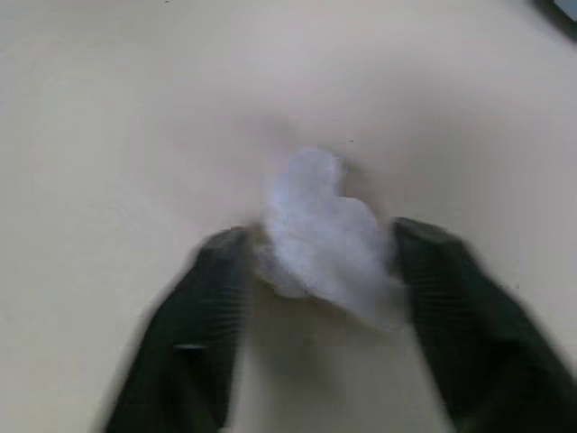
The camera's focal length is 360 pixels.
Q1. Quick one: depth of the spot at pixel (300,291) in mm? Answer in a sentence.
A1. I'd say 93 millimeters.

Q2. Please tell me the depth of the small white paper wad near (319,238) as seen from the camera. Report lengths in mm. Tell me briefly.
A2. About 95 millimeters from the camera.

Q3. Tell me how far into the scene the spot at pixel (287,228) sits, measured from the camera. Report lengths in mm. Tell me briefly.
A3. 101 millimeters or so.

